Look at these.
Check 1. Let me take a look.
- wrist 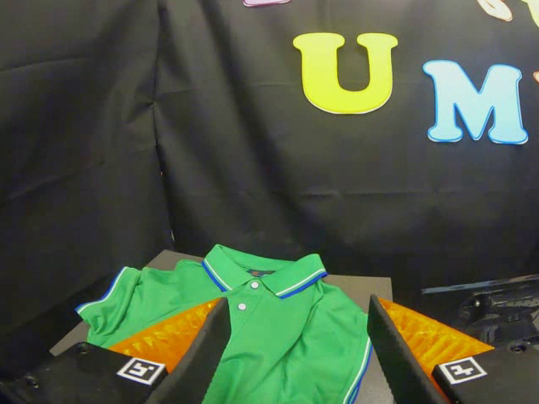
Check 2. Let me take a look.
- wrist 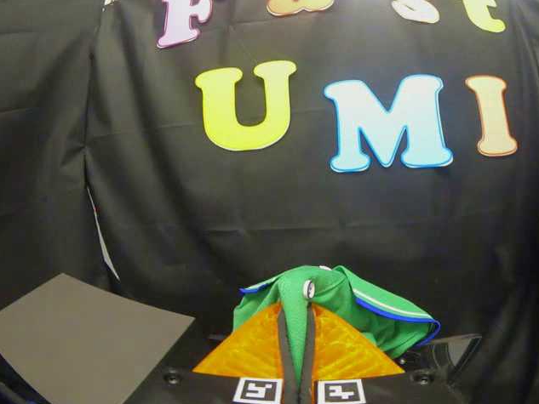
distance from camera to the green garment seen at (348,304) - 13.9 cm
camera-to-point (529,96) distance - 55.0 cm
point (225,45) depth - 77.9 cm
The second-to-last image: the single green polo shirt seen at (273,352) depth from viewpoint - 22.6 cm
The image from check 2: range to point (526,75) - 53.8 cm
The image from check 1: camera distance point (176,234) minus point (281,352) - 72.9 cm
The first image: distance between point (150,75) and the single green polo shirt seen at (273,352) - 92.2 cm
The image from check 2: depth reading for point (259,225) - 87.8 cm
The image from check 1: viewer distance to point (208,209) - 91.9 cm
